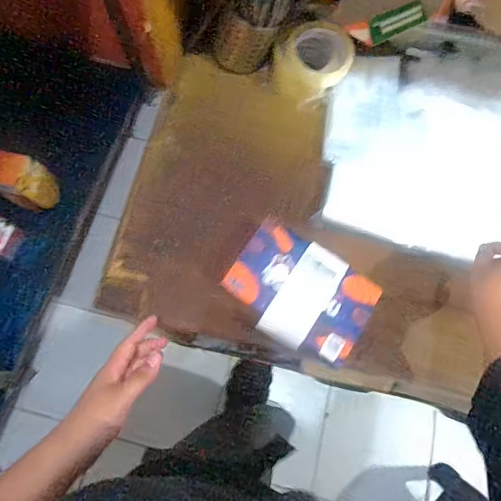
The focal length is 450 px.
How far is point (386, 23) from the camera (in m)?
0.641
